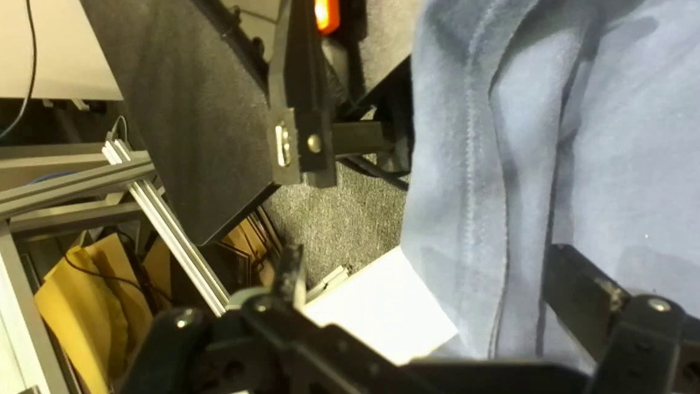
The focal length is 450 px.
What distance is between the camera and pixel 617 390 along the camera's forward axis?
78mm

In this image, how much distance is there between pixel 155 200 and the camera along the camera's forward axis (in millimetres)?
1138

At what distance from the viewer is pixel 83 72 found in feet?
3.995

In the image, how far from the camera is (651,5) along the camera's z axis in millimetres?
193

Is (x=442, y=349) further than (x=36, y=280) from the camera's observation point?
No

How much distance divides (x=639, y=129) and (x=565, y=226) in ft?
0.177

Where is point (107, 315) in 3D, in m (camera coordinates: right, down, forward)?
(-0.979, 0.478, 1.777)

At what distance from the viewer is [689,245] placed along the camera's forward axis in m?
0.196

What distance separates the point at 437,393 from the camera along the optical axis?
7.7 centimetres

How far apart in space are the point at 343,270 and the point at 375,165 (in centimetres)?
107.9

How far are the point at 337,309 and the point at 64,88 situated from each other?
1.252 metres

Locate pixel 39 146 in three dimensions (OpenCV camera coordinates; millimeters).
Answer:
(-1282, -207, 1817)

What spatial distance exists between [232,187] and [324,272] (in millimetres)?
1118

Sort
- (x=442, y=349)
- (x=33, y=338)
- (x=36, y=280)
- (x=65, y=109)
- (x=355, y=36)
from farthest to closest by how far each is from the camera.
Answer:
(x=65, y=109) → (x=36, y=280) → (x=33, y=338) → (x=442, y=349) → (x=355, y=36)

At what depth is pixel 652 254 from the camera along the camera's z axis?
0.204 metres

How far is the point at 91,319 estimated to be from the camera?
5.915ft

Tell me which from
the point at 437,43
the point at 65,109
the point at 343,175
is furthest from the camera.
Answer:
the point at 65,109

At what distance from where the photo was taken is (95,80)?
1.259 m

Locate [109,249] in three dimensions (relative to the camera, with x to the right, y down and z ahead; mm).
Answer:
(-1057, 231, 1936)

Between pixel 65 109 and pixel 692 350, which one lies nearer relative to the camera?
pixel 692 350

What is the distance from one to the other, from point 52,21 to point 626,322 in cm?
130.8

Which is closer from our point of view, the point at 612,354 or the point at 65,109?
the point at 612,354

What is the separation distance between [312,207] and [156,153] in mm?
1039
